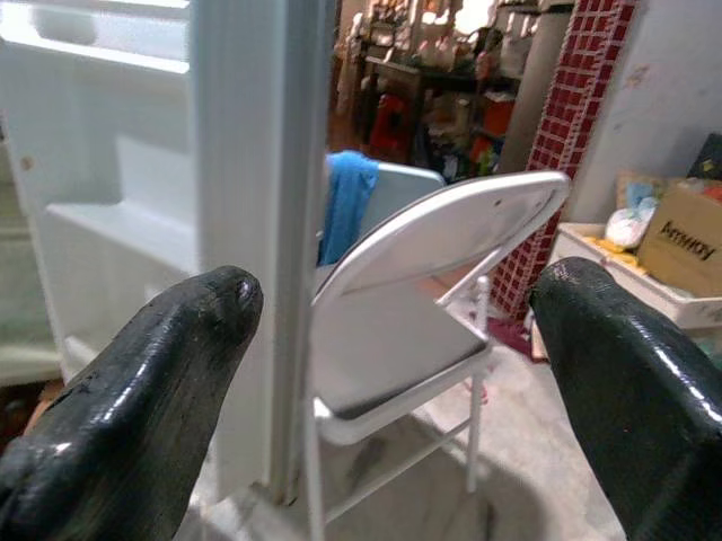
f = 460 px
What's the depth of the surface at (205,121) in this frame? about 0.388 m
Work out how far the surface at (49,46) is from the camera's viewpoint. about 0.515 m
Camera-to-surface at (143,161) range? about 0.561 m
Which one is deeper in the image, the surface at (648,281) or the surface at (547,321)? the surface at (648,281)
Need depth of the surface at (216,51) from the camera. about 0.371 m
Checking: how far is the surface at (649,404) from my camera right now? about 0.064 m
